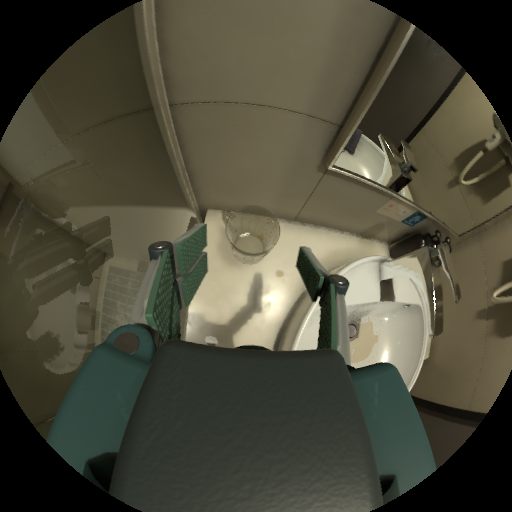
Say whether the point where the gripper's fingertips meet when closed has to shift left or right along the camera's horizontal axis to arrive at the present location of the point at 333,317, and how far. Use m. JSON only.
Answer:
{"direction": "right", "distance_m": 0.049}

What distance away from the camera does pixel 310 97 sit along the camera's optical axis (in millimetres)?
117

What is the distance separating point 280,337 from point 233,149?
13.56 inches

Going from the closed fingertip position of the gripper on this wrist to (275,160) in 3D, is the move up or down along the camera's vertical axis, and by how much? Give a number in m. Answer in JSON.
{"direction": "up", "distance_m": 0.145}

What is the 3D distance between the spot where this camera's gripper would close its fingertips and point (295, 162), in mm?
162

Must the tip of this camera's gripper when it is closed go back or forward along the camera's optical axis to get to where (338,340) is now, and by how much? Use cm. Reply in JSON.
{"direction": "back", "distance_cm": 10.6}

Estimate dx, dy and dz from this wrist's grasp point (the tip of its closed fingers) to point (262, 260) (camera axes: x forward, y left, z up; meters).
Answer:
(0.179, -0.018, -0.006)

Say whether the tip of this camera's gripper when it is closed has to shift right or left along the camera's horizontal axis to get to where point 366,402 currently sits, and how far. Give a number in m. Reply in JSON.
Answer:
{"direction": "right", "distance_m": 0.034}

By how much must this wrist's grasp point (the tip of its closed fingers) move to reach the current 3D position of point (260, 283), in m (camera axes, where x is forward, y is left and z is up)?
(0.165, -0.013, -0.052)

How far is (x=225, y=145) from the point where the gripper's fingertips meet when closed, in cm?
16.6

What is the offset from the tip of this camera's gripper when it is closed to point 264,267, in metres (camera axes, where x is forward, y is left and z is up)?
(0.175, -0.022, -0.020)

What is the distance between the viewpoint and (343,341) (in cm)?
7.5

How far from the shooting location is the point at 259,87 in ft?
0.375

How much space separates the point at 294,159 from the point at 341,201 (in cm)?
13.7

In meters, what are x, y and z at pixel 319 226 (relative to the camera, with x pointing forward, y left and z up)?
(0.394, -0.157, 0.073)

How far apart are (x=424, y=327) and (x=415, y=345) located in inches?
2.45

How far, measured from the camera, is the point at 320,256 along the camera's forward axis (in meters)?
0.373

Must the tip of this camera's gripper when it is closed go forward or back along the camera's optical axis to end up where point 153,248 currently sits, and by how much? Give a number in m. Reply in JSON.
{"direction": "back", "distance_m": 0.070}

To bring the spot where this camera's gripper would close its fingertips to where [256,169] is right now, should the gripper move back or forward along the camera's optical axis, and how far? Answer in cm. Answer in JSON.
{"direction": "forward", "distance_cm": 6.8}

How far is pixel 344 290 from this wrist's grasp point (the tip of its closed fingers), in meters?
0.096
